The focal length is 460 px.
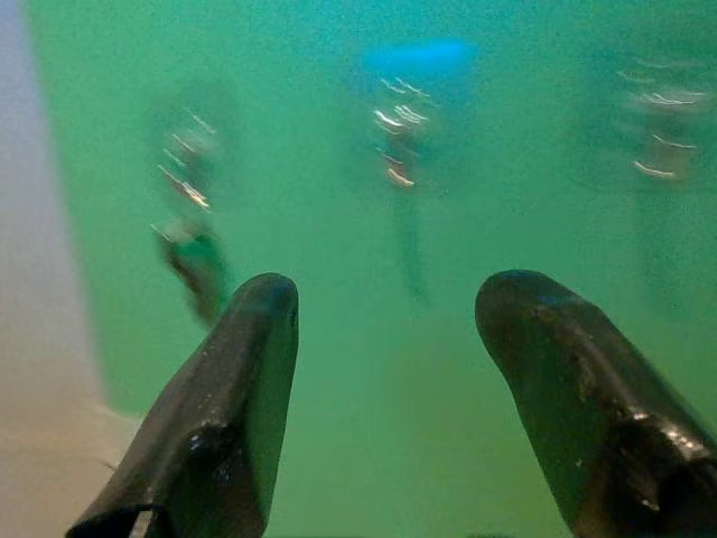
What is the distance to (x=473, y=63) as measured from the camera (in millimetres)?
165

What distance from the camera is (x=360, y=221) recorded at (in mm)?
193

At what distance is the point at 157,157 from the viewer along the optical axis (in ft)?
0.729

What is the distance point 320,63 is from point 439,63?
0.160 ft

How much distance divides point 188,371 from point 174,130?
18.0 centimetres

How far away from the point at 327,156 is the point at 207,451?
0.501ft

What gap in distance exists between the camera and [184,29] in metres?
0.200

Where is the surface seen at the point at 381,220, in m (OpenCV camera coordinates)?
(0.009, -0.019, 0.190)

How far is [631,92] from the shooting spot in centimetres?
15.2

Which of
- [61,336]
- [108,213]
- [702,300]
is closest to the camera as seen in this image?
[702,300]

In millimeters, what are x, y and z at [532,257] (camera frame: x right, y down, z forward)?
(67, -4, 175)

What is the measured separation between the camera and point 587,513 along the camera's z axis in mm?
68

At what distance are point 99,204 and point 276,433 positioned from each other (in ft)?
0.722

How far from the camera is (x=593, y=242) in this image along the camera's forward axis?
168 mm

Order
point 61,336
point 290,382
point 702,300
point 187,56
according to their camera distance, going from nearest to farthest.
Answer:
point 290,382
point 702,300
point 187,56
point 61,336

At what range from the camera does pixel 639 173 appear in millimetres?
157

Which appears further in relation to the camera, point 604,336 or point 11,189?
point 11,189

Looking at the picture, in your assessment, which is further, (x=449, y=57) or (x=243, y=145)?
(x=243, y=145)

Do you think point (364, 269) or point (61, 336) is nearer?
point (364, 269)

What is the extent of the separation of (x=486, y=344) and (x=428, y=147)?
9.7 centimetres

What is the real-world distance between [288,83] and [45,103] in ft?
0.487

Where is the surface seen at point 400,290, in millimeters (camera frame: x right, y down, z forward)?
(17, 10, 194)

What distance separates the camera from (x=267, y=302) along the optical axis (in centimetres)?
8.3
